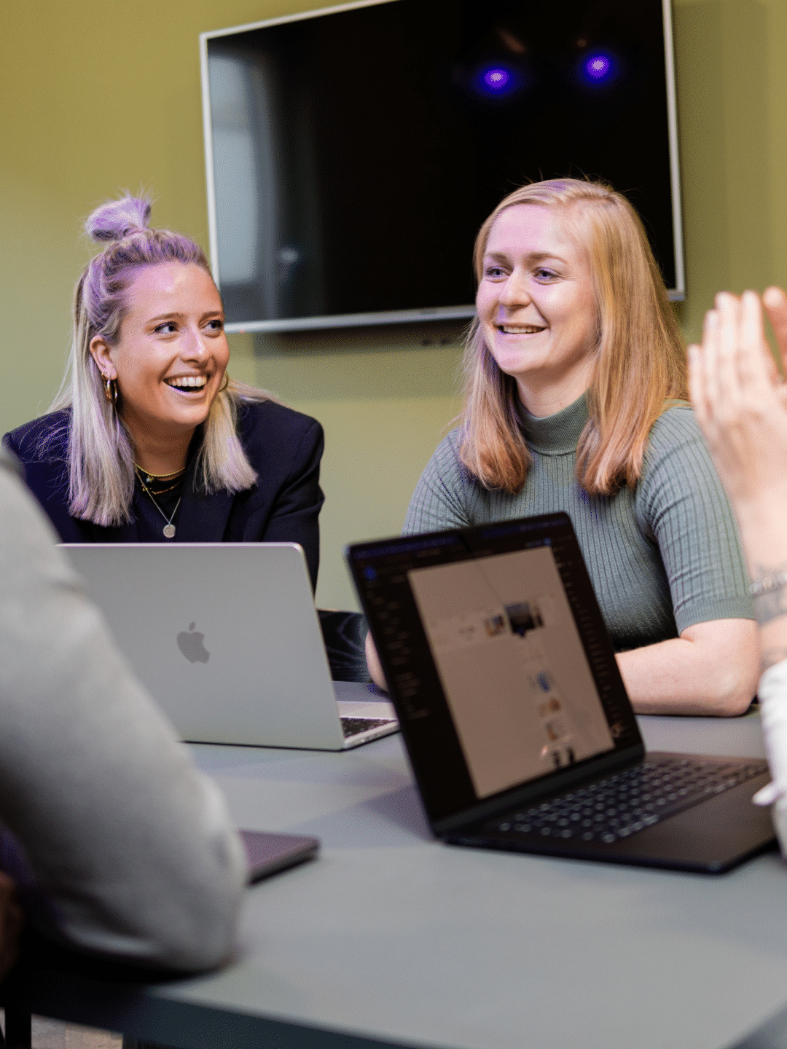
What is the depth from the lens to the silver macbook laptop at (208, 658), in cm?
149.3
